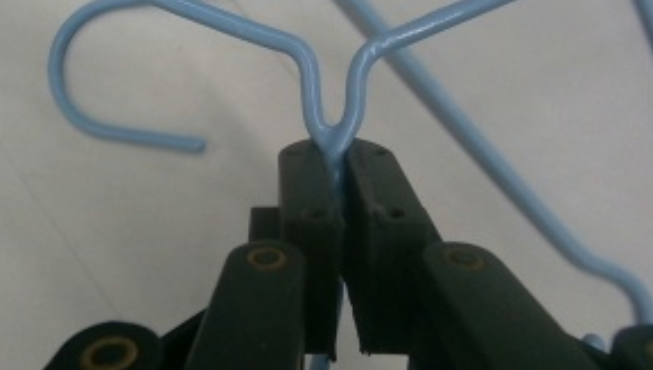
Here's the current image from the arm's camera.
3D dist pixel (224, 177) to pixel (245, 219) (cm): 1.5
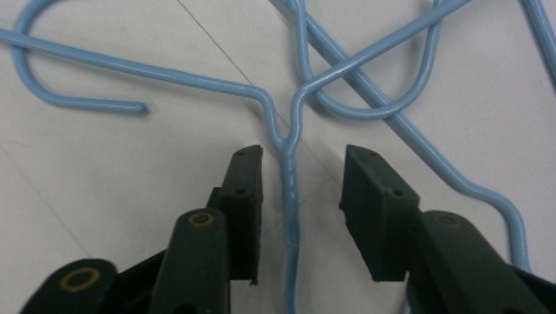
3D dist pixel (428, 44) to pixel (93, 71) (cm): 13.2
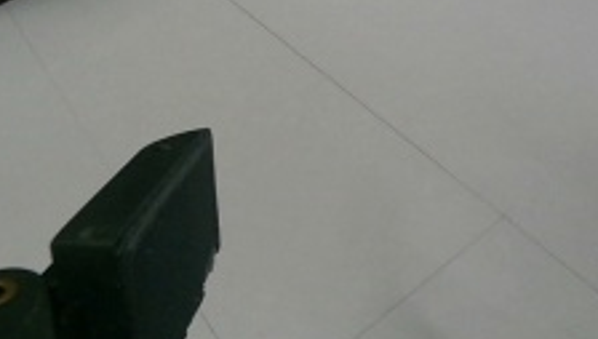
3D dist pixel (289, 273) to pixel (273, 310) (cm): 1.3
